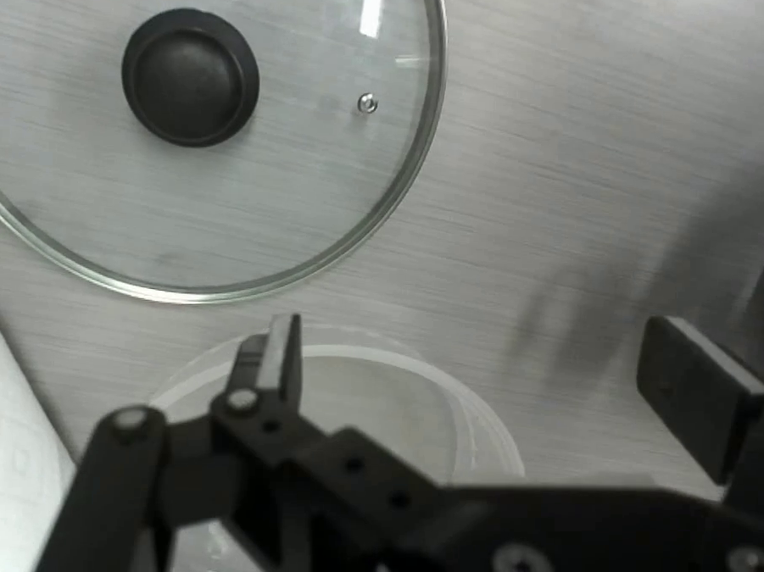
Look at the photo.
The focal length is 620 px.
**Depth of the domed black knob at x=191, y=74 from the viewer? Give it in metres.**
Roughly 0.250 metres.

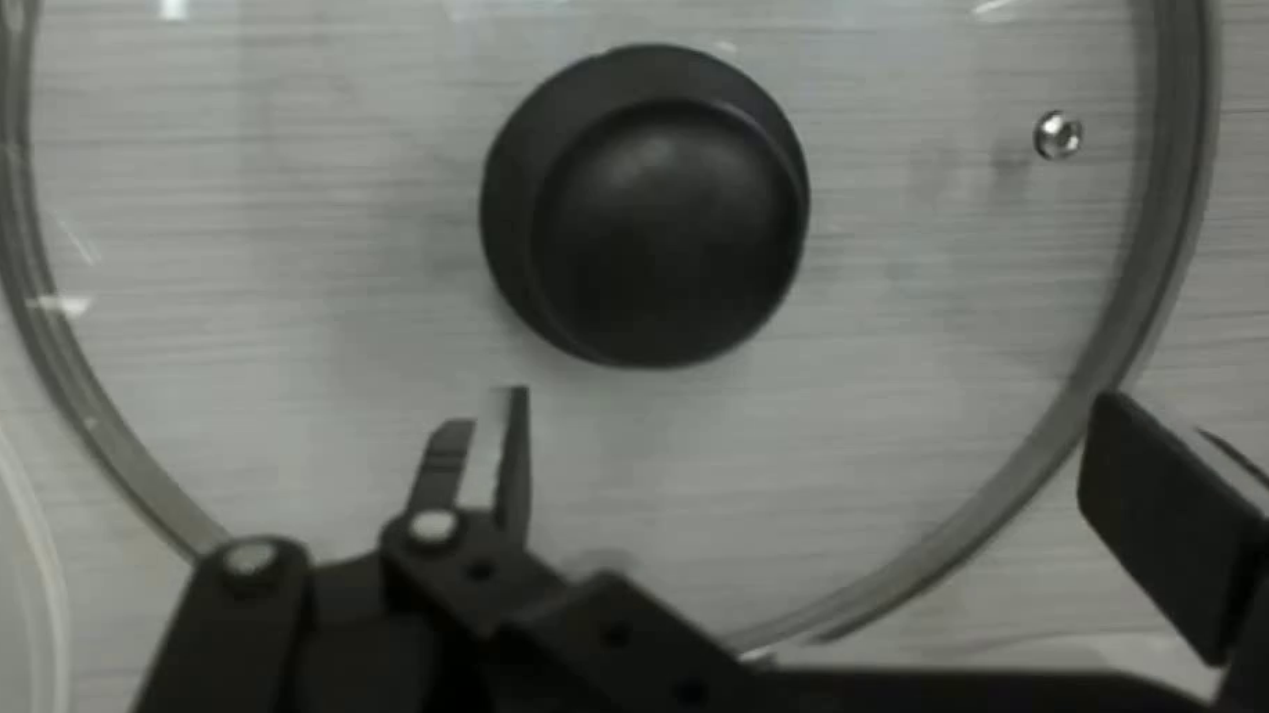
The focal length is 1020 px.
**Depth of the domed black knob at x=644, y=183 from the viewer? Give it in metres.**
Roughly 0.154 metres.

